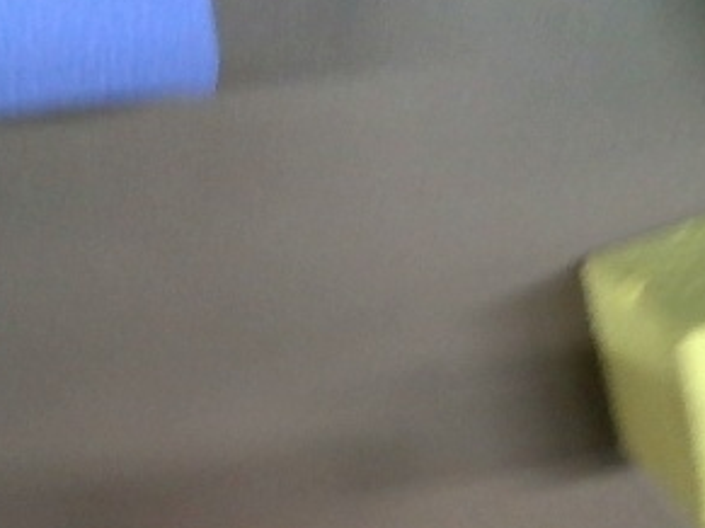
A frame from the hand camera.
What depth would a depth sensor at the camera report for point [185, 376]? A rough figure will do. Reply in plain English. In camera coordinates, point [185, 376] has a depth of 25 centimetres.
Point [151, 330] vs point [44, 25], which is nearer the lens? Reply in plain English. From the camera's viewpoint, the closer of point [151, 330] and point [44, 25] is point [44, 25].
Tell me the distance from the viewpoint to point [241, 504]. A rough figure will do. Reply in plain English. Point [241, 504] lies at roughly 26 centimetres from the camera.
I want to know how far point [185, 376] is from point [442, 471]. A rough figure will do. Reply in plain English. The direct distance between point [185, 376] and point [442, 471] works out to 8 centimetres.
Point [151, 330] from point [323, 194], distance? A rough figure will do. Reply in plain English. The direct distance between point [151, 330] and point [323, 194] works out to 6 centimetres.
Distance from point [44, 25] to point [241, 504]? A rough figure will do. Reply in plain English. A straight line from point [241, 504] to point [44, 25] would be 15 centimetres long.
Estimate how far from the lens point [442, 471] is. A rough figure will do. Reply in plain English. Point [442, 471] has a depth from the camera of 26 centimetres.
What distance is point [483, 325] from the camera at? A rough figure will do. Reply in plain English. In camera coordinates, point [483, 325] has a depth of 25 centimetres.
